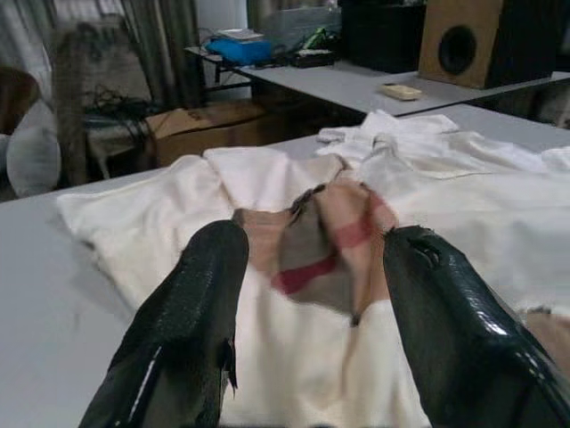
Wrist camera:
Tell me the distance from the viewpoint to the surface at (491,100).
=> Roughly 32.6 inches.
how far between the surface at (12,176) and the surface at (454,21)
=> Roughly 46.9 inches.
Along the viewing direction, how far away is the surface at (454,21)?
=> Roughly 33.2 inches.
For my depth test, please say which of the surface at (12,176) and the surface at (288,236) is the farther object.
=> The surface at (12,176).
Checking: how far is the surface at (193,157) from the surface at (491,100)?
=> Roughly 28.4 inches.
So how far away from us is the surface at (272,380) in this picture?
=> Roughly 7.9 inches.
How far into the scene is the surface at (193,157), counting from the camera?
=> Roughly 19.2 inches.
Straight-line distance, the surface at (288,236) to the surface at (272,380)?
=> Roughly 4.1 inches.
